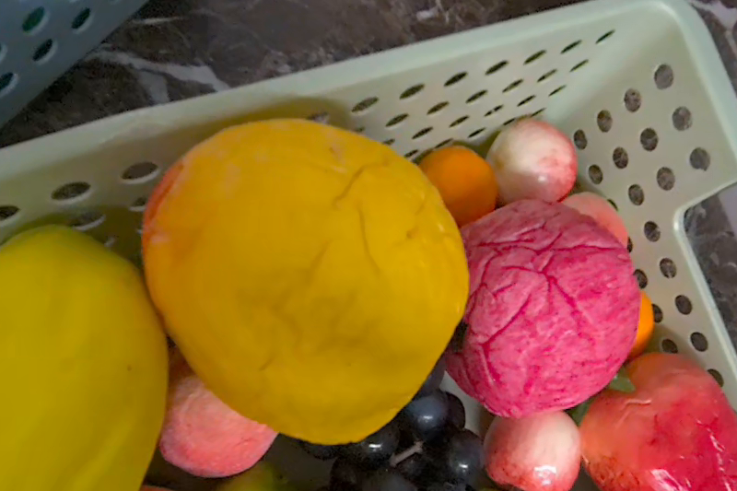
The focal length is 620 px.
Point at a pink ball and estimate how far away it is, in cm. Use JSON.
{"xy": [539, 303], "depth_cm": 18.3}
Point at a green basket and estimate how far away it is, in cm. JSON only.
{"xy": [263, 108], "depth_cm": 14.5}
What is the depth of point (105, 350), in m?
0.125
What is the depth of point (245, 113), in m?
0.143
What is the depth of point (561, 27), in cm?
18.3
